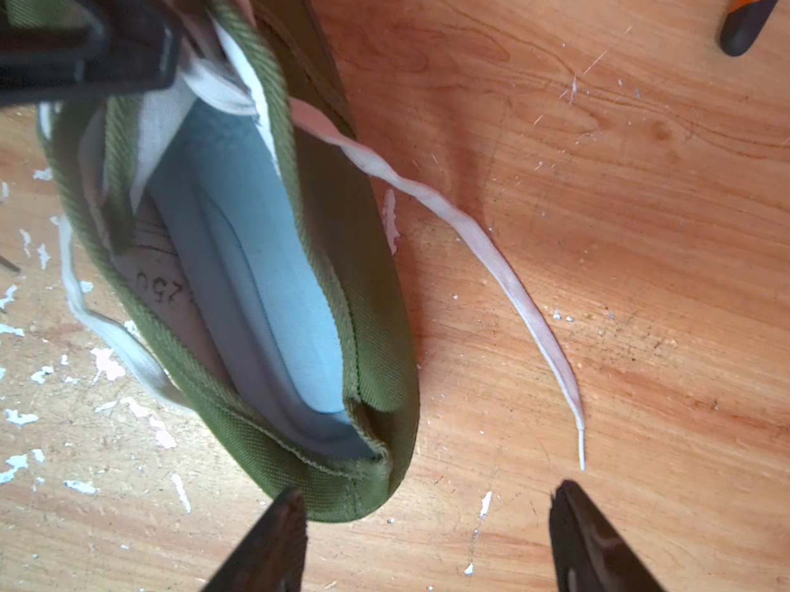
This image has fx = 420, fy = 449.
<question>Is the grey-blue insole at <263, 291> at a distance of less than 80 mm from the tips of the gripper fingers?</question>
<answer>no</answer>
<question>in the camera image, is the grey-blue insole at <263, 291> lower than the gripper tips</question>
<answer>no</answer>
